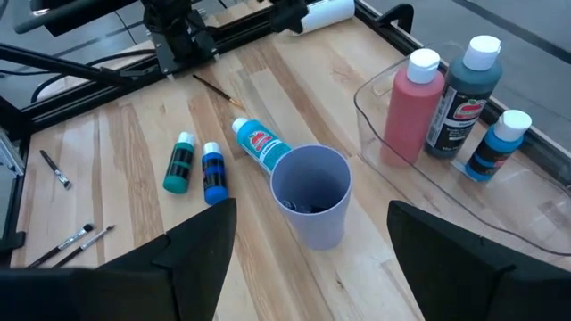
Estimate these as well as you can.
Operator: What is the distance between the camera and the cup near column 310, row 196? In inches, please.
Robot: 13.7 in
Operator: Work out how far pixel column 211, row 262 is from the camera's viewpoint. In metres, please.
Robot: 0.081 m
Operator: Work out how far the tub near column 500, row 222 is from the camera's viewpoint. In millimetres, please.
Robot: 342 mm
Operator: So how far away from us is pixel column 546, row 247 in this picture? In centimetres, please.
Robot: 31.8 cm
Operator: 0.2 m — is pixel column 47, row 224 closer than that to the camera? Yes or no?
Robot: no
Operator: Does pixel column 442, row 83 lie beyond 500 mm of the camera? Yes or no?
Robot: no
